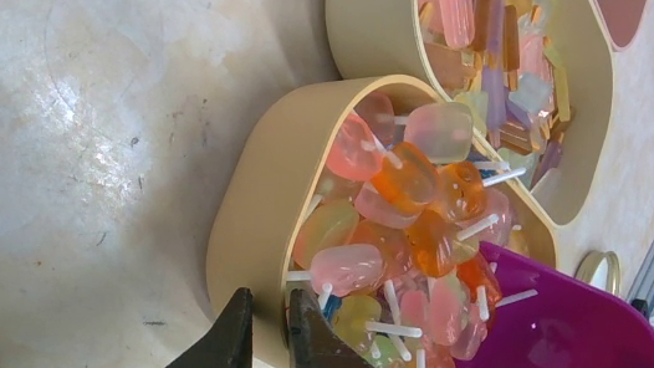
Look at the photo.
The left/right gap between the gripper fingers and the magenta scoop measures 4.8 inches right.
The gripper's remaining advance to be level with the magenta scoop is 0.9 inches.
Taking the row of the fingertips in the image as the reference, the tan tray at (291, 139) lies above it.
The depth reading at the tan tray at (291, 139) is 6.1 inches.
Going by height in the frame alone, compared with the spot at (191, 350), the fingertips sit higher.
